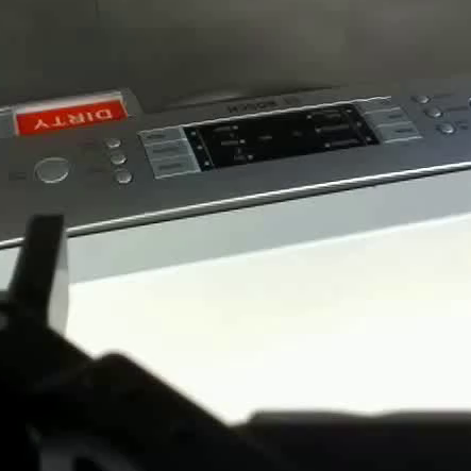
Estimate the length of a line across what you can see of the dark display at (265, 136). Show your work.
Physical span ~ 11.7 cm
Endpoints: (192, 148), (364, 122)
Span in pixels = sqrt((364 - 192)**2 + (148 - 122)**2) = 174 px
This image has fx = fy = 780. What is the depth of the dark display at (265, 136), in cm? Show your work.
Depth = focal length * physical span / span in pixels = 780 * 11.7 / 174 = 52.4 cm
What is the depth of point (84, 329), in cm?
42.3
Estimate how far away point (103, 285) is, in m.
0.411
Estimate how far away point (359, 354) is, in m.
0.473
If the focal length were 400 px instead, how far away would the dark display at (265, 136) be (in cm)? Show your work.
Depth = focal length * physical span / span in pixels = 400 * 11.7 / 174 = 26.9 cm
